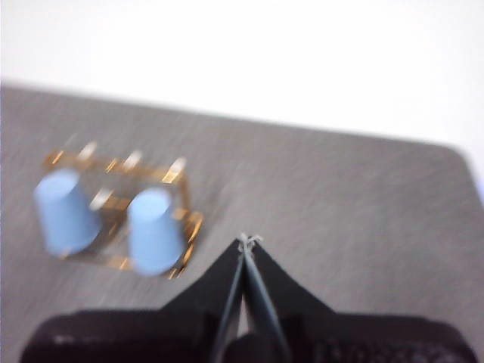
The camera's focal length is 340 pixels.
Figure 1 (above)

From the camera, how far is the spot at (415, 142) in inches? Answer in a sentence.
The estimated depth of the spot at (415, 142) from the camera is 34.8 inches.
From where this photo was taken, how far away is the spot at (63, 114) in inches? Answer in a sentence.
Seen from the camera, the spot at (63, 114) lies at a depth of 34.7 inches.
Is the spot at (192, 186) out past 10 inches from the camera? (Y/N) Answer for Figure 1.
Y.
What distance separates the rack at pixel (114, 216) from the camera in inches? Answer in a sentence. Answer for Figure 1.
The range from the camera to the rack at pixel (114, 216) is 26.1 inches.
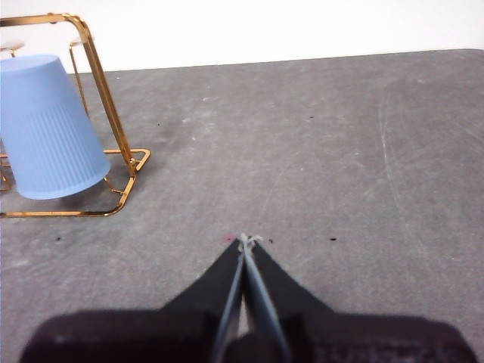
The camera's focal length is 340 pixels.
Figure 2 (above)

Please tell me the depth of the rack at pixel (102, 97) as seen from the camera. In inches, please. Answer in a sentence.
Along the camera's viewing axis, the rack at pixel (102, 97) is 13.0 inches out.
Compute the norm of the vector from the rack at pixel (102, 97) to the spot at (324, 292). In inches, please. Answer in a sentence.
The real-world distance between the rack at pixel (102, 97) and the spot at (324, 292) is approximately 10.5 inches.
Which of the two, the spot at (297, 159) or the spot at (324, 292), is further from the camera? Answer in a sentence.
Of the two, the spot at (297, 159) and the spot at (324, 292), the farther is the spot at (297, 159).
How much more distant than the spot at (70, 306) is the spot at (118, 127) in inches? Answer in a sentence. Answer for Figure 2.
Measured from the camera, the spot at (118, 127) sits behind the spot at (70, 306) by 4.1 inches.
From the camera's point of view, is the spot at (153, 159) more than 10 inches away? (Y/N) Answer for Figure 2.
Y.
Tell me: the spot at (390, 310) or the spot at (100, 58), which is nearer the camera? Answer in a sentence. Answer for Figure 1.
Of the spot at (390, 310) and the spot at (100, 58), the camera is closer to the spot at (390, 310).
